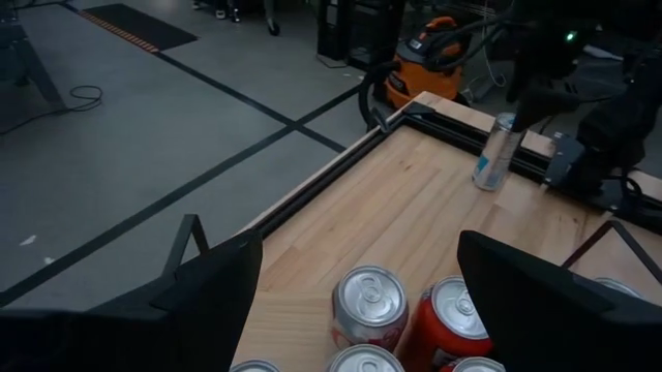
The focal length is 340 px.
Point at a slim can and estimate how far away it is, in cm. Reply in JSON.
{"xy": [494, 153], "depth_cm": 56.3}
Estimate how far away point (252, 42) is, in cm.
316.9
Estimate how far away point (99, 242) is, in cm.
146.4
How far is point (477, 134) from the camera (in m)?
0.73
